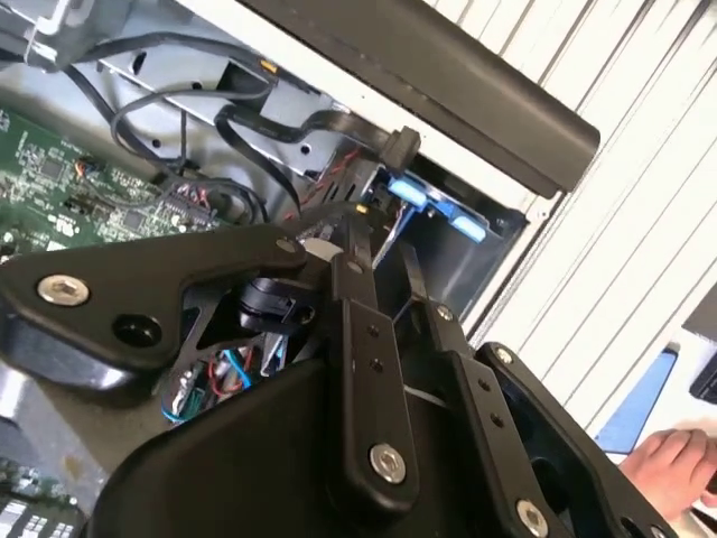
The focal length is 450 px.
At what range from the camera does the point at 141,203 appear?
1.004 feet

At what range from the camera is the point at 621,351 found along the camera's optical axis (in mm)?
418

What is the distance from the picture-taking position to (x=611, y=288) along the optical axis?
0.393m

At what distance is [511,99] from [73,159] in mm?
281

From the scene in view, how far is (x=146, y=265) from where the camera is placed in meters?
0.082

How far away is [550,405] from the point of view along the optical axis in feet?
0.343

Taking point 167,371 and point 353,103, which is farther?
point 353,103

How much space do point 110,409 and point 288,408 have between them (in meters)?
0.027

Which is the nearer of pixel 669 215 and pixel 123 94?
pixel 123 94

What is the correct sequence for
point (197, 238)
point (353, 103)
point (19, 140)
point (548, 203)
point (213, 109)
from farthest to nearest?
point (19, 140)
point (213, 109)
point (548, 203)
point (353, 103)
point (197, 238)

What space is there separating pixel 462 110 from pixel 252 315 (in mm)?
116

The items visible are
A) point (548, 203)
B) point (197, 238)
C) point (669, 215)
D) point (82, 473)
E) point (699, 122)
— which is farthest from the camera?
point (669, 215)

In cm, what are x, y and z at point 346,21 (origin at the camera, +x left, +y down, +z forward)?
(0.4, -8.7, 15.7)

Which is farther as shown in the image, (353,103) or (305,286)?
(353,103)

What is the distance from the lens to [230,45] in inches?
8.17

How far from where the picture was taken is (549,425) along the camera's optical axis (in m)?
0.098

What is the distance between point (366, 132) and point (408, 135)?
0.015 m

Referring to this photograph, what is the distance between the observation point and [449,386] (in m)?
0.096

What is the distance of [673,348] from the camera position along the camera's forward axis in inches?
21.35

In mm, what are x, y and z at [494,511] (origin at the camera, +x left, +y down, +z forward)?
(-21, 37, 67)

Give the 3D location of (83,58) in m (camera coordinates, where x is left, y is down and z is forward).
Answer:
(0.118, -0.090, 0.190)

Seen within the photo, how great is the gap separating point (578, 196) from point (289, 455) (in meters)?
0.362
